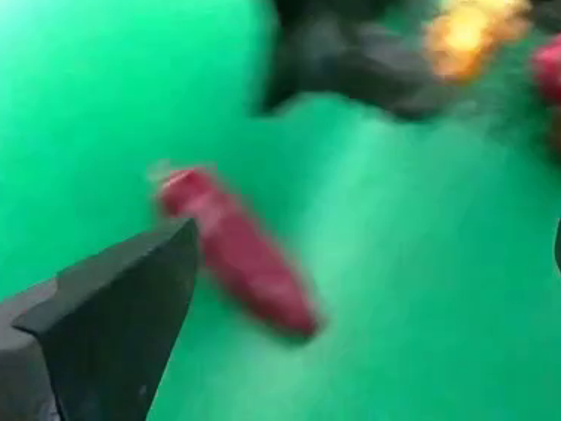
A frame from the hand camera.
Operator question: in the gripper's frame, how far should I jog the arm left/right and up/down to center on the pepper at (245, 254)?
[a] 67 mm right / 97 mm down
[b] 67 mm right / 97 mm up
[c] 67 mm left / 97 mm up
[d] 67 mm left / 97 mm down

d

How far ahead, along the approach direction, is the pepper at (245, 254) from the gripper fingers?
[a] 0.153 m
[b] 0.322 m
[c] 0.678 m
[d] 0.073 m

a

